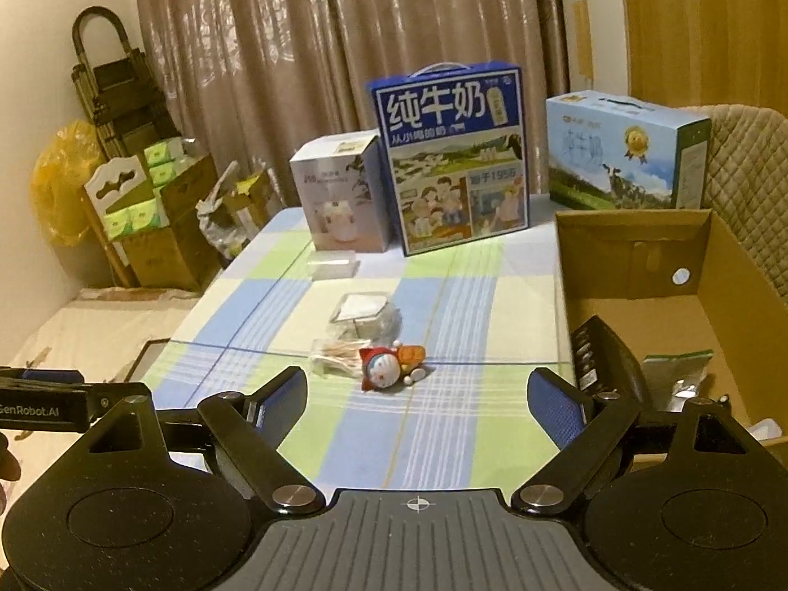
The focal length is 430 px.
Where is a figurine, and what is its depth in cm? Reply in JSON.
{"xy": [385, 367], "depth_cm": 43.7}
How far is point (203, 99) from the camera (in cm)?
165.8
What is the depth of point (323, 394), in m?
0.46
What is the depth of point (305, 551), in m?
0.04
